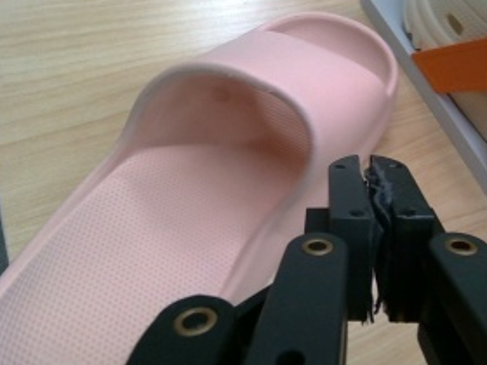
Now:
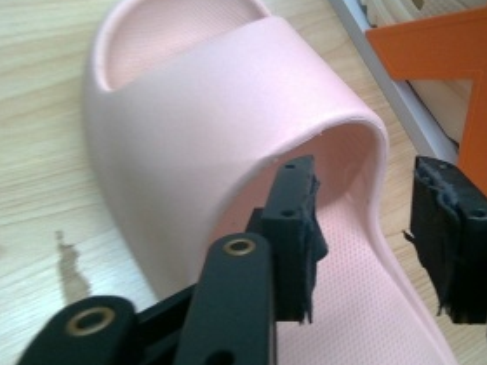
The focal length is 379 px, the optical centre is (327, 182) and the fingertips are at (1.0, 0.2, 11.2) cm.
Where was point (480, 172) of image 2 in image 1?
out of view
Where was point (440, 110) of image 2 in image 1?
[479, 117]
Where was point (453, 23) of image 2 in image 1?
out of view
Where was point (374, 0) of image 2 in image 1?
[418, 29]
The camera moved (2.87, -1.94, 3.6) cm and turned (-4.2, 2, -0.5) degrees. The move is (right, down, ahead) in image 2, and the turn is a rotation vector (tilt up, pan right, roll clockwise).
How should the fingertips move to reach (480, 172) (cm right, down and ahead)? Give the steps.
Match in image 1: out of view, so can't triangulate
Estimated depth ≈ 19.1 cm
Right of the camera = (x - centre x) × depth / focal length = (480 - 327) × 19.1 / 379 = 7.7 cm
Down from the camera = (y - centre y) × depth / focal length = (172 - 182) × 19.1 / 379 = -0.5 cm
From the fingertips = (right, down, depth) - fingertips = (7.7, -0.5, 19.1) - (1.0, 0.2, 11.2) = (6.7, -0.7, 7.9) cm
Between the fingers? no
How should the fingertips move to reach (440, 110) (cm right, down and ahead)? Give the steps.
Match in image 1: (479, 117)
Lens distortion: small
Corrected for the turn = (479, 117) rotated by (4.2, -2, 0.5) degrees = (467, 90)
Shift in x = 467 - 440 = 27 px
Pixels from centre = 467 - 327 = 140 px
Depth = (focal length × move right - pixels from centre × move ahead) / shift = (379 × 2.87 - 140 × 3.6) / 27 = (1087.73 - 504) / 27 = 583.73 / 27 = 21.6 cm
Right of the camera = (x - centre x) × depth / focal length = (440 - 327) × 21.6 / 379 = 6.4 cm
Down from the camera = (y - centre y) × depth / focal length = (110 - 182) × 21.6 / 379 = -4.1 cm
From the fingertips = (right, down, depth) - fingertips = (6.4, -4.1, 21.6) - (1.0, 0.2, 11.2) = (5.4, -4.3, 10.4) cm
Between the fingers? no
